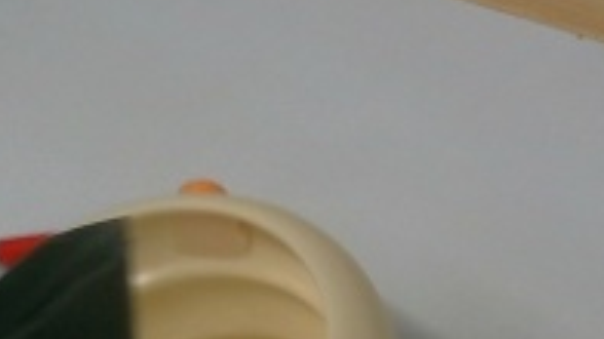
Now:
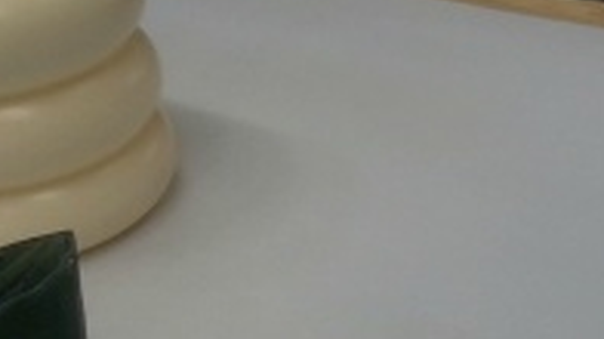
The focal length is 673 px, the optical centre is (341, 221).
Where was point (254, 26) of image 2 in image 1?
[479, 137]
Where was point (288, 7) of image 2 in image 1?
[522, 96]
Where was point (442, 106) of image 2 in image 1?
out of view
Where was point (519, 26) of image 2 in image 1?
out of view
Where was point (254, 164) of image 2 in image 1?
out of view
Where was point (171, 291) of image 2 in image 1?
out of view
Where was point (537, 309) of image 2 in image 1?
out of view
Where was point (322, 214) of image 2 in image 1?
out of view
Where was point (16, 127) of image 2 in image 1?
out of view
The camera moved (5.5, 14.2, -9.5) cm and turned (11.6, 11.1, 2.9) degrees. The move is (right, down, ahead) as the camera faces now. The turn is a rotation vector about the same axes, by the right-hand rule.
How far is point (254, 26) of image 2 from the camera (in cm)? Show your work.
Match in image 1: (479, 137)
Lens distortion: small
Corrected for the turn = (479, 137) rotated by (-11.6, -11.1, -2.9) degrees = (345, 271)
Disparity in y = 271 - 26 = 245 px
Pixels from centre = 271 - 221 = 50 px
Depth = (focal length * move down - pixels from centre * move ahead) / disparity = (673 * 14.2 - 50 * (-9.5)) / 245 = (9556.6 - (-475)) / 245 = 10031.6 / 245 = 40.9 cm
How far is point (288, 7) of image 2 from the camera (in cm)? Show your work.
Match in image 1: (522, 96)
Lens distortion: small
Corrected for the turn = (522, 96) rotated by (-11.6, -11.1, -2.9) degrees = (382, 230)
Disparity in y = 230 - 7 = 223 px
Pixels from centre = 230 - 221 = 9 px
Depth = (focal length * move down - pixels from centre * move ahead) / disparity = (673 * 14.2 - 9 * (-9.5)) / 223 = (9556.6 - (-85.5)) / 223 = 9642.1 / 223 = 43.2 cm
